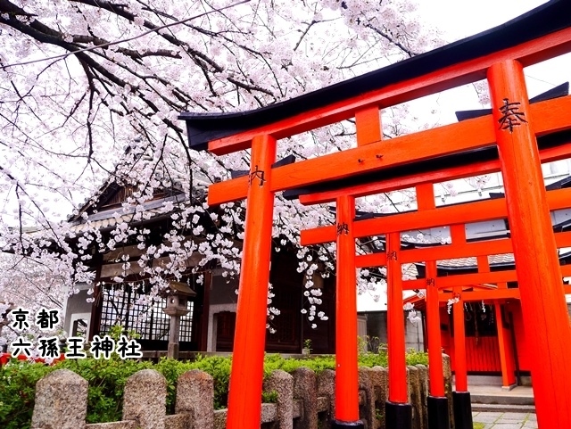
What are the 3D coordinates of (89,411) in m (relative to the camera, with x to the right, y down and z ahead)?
(-1.30, 1.31, 2.98)

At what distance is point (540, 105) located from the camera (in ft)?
9.48

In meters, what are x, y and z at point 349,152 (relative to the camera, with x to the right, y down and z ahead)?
(0.50, -0.48, 3.50)

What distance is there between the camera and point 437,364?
7.69 meters

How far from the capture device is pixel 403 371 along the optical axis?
20.1ft

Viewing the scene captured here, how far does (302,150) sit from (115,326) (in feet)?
13.8

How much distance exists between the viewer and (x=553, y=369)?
2381 millimetres

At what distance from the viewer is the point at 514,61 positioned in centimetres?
288

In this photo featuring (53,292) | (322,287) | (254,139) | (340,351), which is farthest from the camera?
(53,292)

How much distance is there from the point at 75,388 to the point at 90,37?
3.75 m

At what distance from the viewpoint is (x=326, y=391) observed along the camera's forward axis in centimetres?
536

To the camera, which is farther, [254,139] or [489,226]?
[489,226]

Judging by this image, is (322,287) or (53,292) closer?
(322,287)

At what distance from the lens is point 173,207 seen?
9.53 m

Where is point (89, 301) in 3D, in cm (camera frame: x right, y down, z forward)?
(-521, 233, 1195)

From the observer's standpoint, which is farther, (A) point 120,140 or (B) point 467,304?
(B) point 467,304

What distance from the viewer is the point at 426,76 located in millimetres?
3205

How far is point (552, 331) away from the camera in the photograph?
241 cm

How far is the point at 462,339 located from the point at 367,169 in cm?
706

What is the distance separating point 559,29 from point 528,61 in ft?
0.77

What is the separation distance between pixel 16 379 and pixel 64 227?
26.1 ft

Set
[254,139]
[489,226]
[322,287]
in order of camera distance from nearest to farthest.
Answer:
[254,139]
[489,226]
[322,287]

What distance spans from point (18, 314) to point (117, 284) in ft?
30.2
